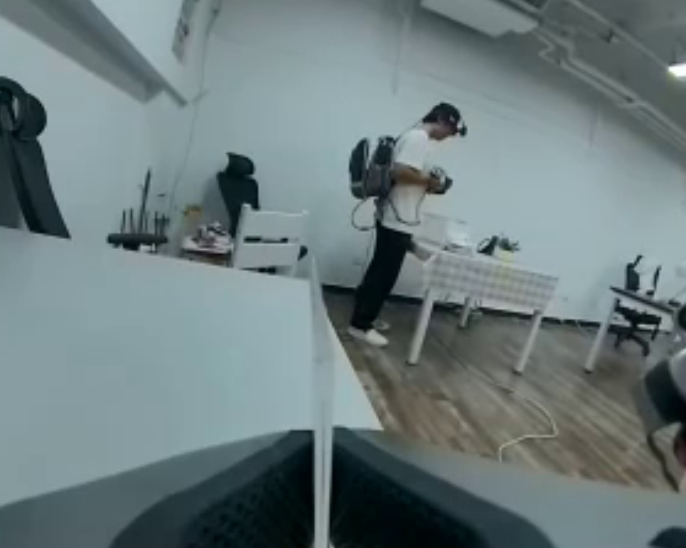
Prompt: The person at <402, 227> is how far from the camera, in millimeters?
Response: 2353 millimeters.

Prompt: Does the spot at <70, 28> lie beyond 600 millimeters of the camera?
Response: Yes.

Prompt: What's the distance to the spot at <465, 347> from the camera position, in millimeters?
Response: 2714 millimeters.

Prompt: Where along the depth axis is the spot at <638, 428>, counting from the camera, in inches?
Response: 76.3 inches.

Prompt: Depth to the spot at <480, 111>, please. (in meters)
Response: 3.210 meters.

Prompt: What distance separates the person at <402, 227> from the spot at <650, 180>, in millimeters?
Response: 3910 millimeters.

